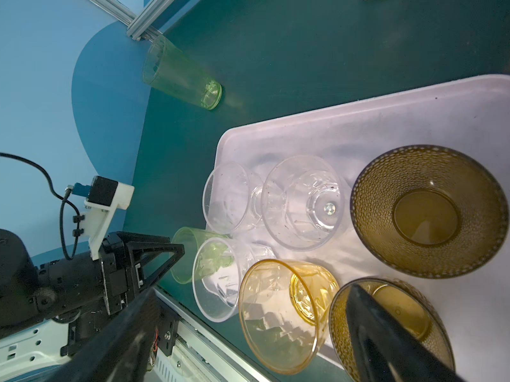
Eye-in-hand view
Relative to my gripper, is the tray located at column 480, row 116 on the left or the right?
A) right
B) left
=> A) right
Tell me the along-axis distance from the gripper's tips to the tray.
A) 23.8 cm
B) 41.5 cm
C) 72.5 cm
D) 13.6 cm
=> D) 13.6 cm
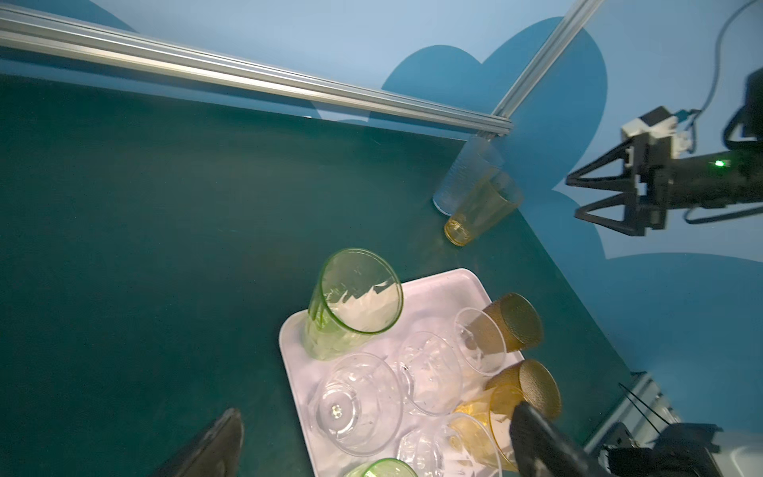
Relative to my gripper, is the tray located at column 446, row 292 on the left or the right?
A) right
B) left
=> A) right
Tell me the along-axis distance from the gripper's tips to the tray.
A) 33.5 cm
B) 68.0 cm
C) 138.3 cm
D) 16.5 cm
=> A) 33.5 cm
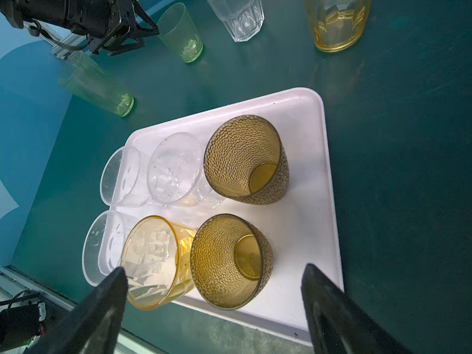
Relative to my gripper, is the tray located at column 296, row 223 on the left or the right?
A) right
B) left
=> A) right
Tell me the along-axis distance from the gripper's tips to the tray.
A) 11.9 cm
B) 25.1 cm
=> A) 11.9 cm
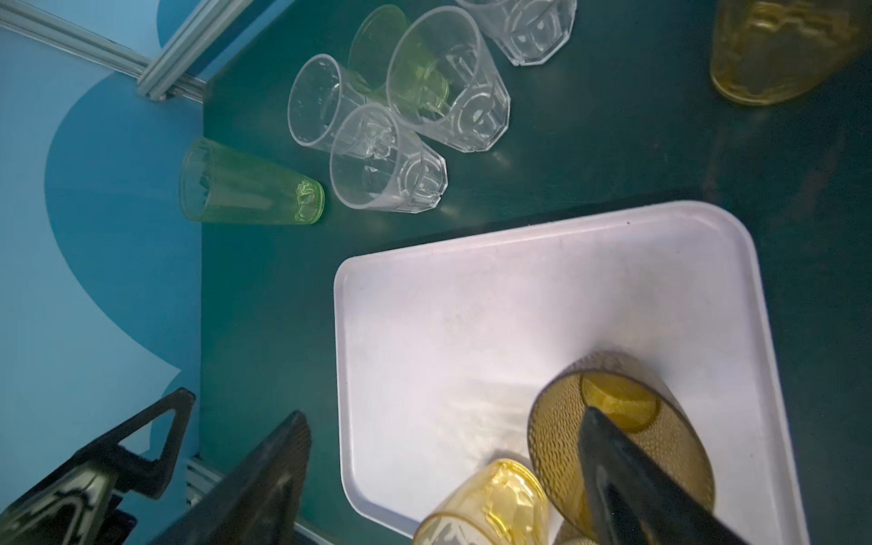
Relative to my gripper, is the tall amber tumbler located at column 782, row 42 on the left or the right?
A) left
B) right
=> B) right
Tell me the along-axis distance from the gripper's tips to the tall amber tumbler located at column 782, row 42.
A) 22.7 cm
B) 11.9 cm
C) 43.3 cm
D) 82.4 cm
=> B) 11.9 cm
